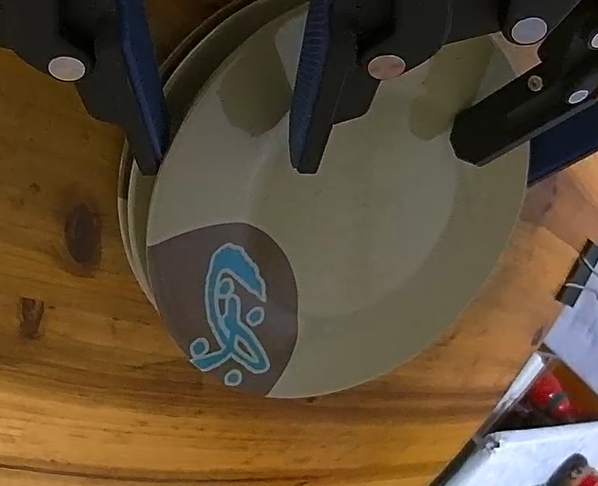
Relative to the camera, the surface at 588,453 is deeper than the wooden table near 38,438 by 18.2 inches.
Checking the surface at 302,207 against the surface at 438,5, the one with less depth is the surface at 438,5.
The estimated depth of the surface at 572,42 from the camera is 4.0 inches.
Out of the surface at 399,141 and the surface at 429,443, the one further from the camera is the surface at 429,443.
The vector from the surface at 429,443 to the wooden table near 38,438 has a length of 10.6 inches.
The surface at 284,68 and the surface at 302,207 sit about 1.8 inches from each other.
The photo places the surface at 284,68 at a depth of 4.9 inches.
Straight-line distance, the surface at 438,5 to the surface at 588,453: 32.8 inches.
